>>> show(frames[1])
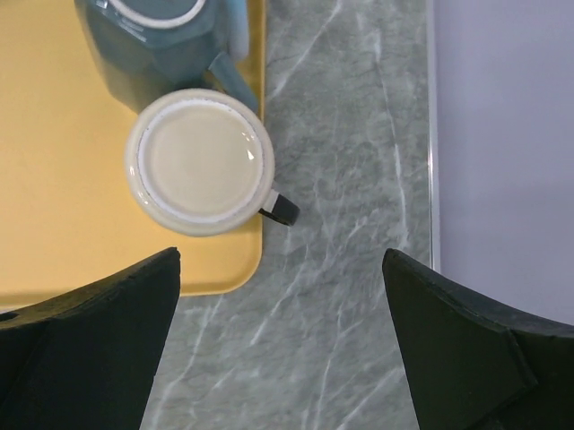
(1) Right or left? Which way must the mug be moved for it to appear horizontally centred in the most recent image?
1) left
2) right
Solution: 2
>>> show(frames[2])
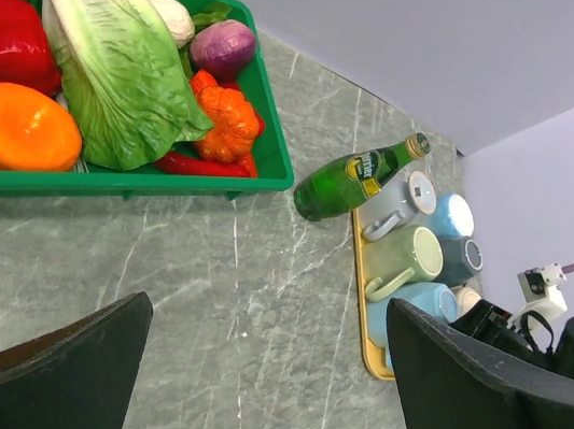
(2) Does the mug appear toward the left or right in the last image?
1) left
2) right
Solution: 2
